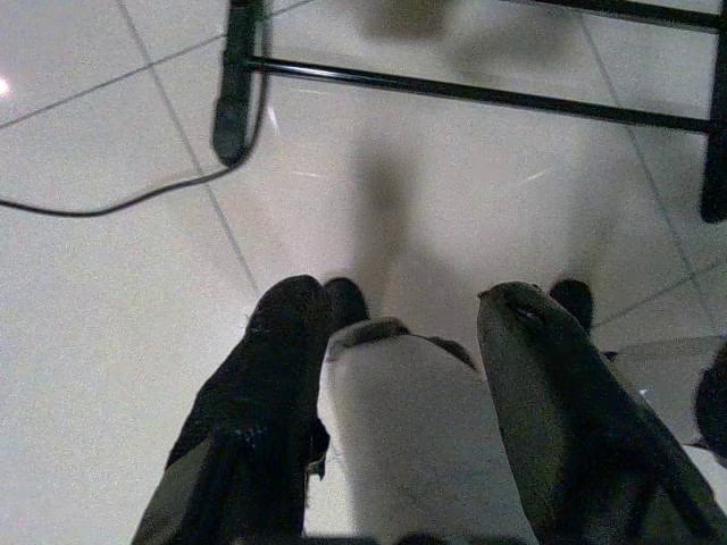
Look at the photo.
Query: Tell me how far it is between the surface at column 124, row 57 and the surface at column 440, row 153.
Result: 40.7 cm
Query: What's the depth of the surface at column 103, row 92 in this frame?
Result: 56.0 cm
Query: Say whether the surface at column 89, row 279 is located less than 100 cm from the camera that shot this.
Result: Yes
